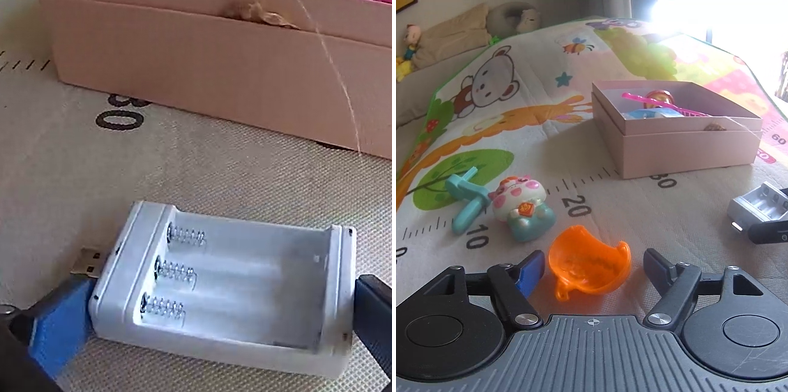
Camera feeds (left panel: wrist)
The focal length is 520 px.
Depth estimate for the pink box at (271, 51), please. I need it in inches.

7.9 in

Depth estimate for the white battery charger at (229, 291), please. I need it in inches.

5.4 in

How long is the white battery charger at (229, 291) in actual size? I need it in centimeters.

6.7 cm

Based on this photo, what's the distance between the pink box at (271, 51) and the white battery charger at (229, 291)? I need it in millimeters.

101 mm

